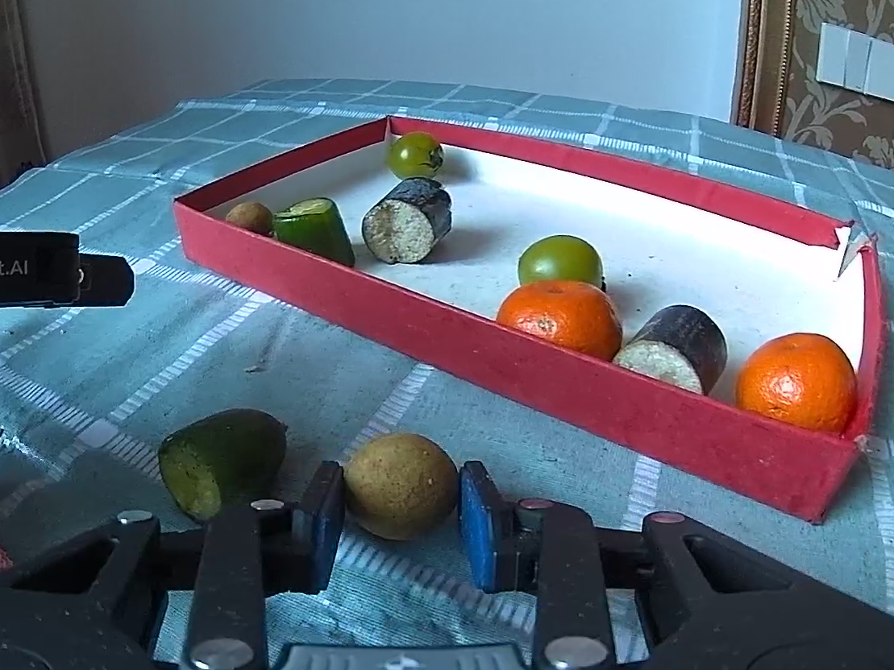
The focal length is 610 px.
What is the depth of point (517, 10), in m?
0.777
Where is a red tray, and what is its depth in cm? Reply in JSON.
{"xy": [567, 373], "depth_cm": 18.5}
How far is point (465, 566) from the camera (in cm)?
15.7
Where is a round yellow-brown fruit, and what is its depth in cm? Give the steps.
Pixel: (399, 484)
Endpoints: (394, 433), (411, 539)
Size in the image = sqrt((411 - 394)^2 + (539 - 433)^2) = 107 px
Actual size: about 2.4 cm
Depth = focal length * actual size / size in the image = 610 * 2.4 / 107 = 13.7 cm
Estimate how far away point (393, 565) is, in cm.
15.6
